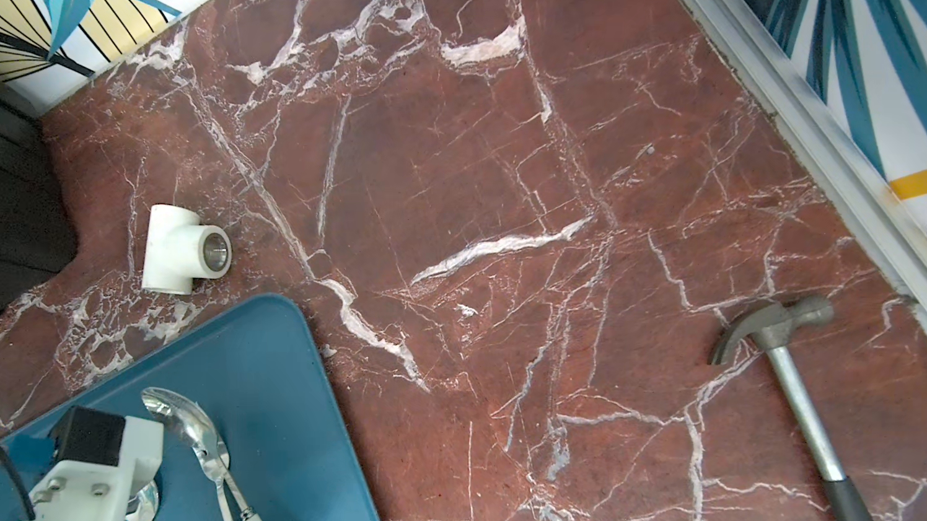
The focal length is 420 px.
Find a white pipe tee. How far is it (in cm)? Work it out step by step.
Position in the image: (181, 249)
Edge pixels: (184, 294), (193, 212)
Size in pixels = √((193 - 184)² + (294 - 212)²) = 82 px
True size ≈ 6.1 cm
Distance = focal length · true size / size in pixels = 420 · 6.1 / 82 = 31.2 cm
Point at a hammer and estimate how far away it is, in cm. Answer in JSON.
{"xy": [823, 458], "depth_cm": 22.7}
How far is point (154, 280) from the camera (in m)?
0.315
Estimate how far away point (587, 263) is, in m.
0.280
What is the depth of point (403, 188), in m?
0.318
